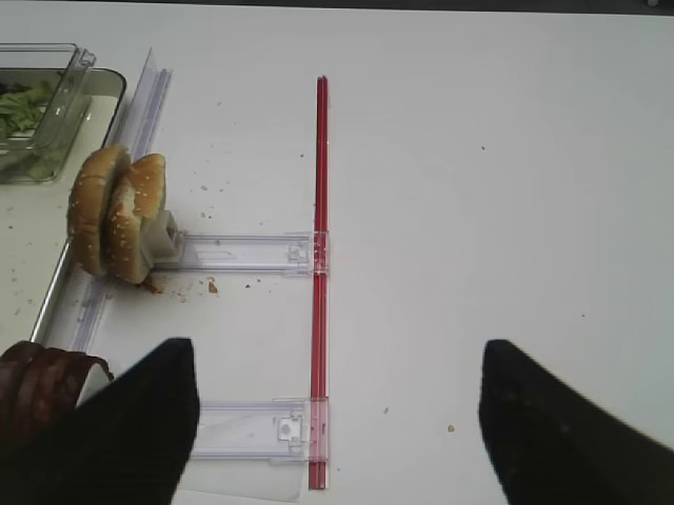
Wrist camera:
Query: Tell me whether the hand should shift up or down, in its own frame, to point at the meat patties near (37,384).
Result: Shift down.
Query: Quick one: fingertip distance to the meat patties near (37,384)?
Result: It measures 22.4 centimeters.
